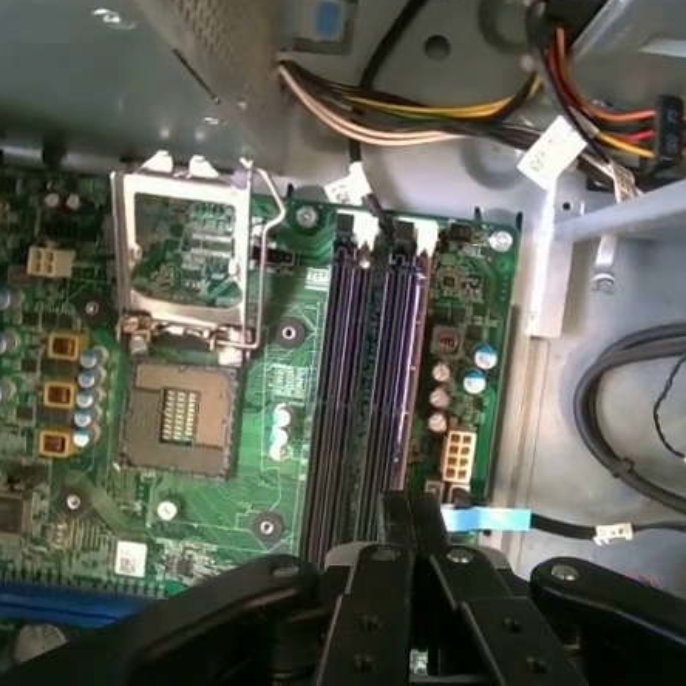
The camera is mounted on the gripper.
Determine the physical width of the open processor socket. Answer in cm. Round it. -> 4 centimeters
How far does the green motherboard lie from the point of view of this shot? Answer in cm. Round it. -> 23 centimeters
